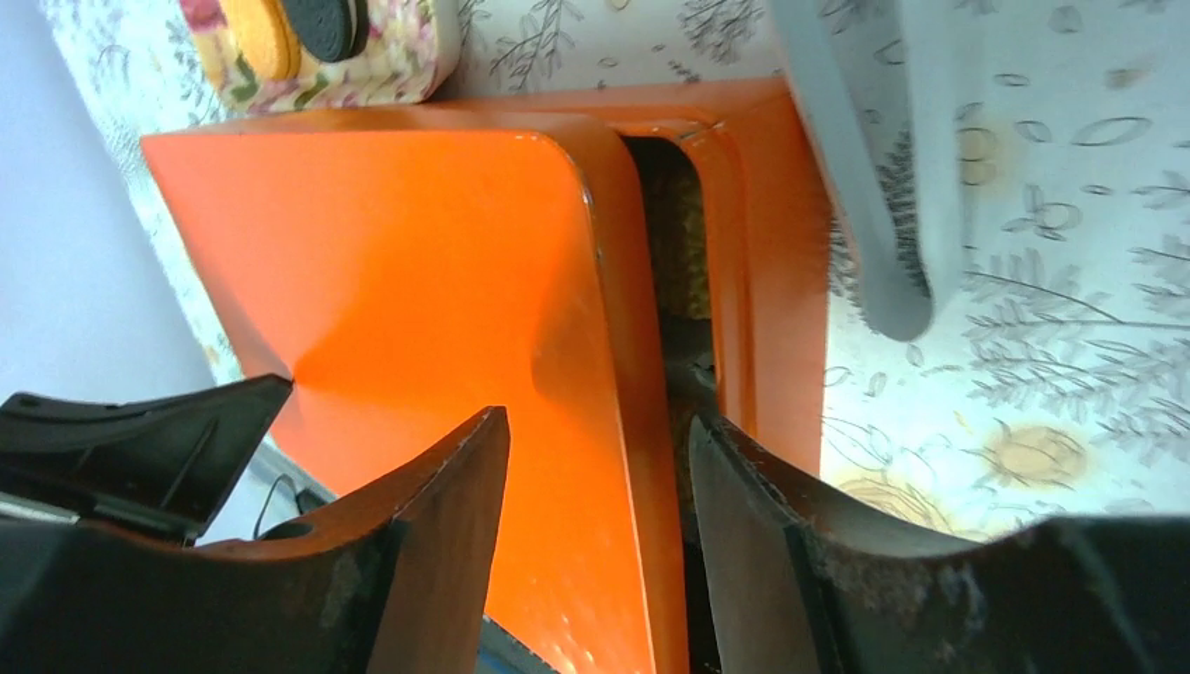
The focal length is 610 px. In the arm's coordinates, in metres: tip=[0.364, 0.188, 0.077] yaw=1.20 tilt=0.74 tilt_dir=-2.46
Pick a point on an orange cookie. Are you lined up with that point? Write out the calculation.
Orange cookie: pixel (265, 34)
Spot straight below the gripper: (597, 418)
Error right in the image ≈ -0.245 m
Error up in the image ≈ 0.075 m
Image right, in the arm's axes = (cos(yaw), sin(yaw)) = (cos(1.20), sin(1.20)) = (0.362, 0.932)
Image up, in the arm's axes = (-sin(yaw), cos(yaw)) = (-0.932, 0.362)
Move = error right · image right + error up · image up = -0.245 · (0.362, 0.932) + 0.075 · (-0.932, 0.362) = (-0.159, -0.201) m
New position = tip + move = (0.364, 0.188) + (-0.159, -0.201) = (0.205, -0.013) m
Length of the move = √((-0.159)² + (-0.201)²) = 0.256 m
Lined up (within 0.02 m)? 0.256 ≥ 0.02, so no
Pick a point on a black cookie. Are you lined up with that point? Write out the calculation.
Black cookie: pixel (324, 28)
Spot straight below the gripper: (597, 418)
Error right in the image ≈ -0.194 m
Error up in the image ≈ 0.079 m
Image right, in the arm's axes = (cos(yaw), sin(yaw)) = (cos(1.20), sin(1.20)) = (0.362, 0.932)
Image up, in the arm's axes = (-sin(yaw), cos(yaw)) = (-0.932, 0.362)
Move = error right · image right + error up · image up = -0.194 · (0.362, 0.932) + 0.079 · (-0.932, 0.362) = (-0.144, -0.152) m
New position = tip + move = (0.364, 0.188) + (-0.144, -0.152) = (0.220, 0.036) m
Length of the move = √((-0.144)² + (-0.152)²) = 0.209 m
Lined up (within 0.02 m)? 0.209 ≥ 0.02, so no
